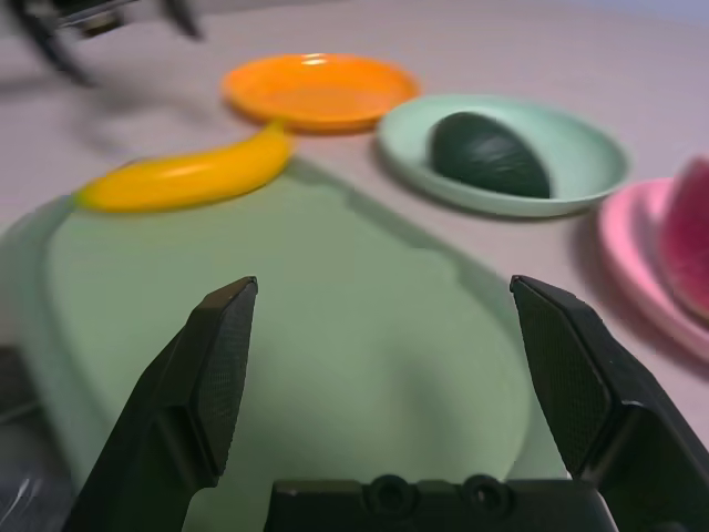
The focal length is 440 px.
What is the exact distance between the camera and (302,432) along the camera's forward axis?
0.172 metres

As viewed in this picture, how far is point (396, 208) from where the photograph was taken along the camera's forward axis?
29.7 centimetres

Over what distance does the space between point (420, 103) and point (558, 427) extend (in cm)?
35.0

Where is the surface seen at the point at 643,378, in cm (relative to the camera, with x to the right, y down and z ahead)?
(5.5, 2.1, 8.0)

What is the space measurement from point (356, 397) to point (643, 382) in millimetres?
123

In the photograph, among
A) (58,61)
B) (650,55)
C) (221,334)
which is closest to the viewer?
(221,334)

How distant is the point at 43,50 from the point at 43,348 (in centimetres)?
21.8

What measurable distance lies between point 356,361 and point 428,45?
53.7 centimetres

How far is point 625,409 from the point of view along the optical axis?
0.075 metres

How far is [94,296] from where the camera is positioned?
0.218m

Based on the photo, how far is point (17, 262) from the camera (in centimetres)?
24.2

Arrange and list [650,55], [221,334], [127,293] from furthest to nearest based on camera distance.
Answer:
[650,55] > [127,293] > [221,334]

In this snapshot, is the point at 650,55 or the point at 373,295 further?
the point at 650,55

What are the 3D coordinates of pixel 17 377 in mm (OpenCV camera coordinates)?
(-153, 52, 199)

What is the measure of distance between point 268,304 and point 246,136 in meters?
0.199

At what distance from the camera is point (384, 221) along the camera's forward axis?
11.22 inches

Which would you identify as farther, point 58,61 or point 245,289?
point 58,61

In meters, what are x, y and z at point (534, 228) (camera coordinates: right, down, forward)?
(0.123, -0.024, 0.288)

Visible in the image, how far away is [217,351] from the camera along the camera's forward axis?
93 millimetres

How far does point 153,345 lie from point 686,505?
0.634 ft

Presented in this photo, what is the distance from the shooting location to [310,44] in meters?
0.583

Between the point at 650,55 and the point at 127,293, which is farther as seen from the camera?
the point at 650,55

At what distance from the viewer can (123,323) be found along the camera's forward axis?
20.7 centimetres
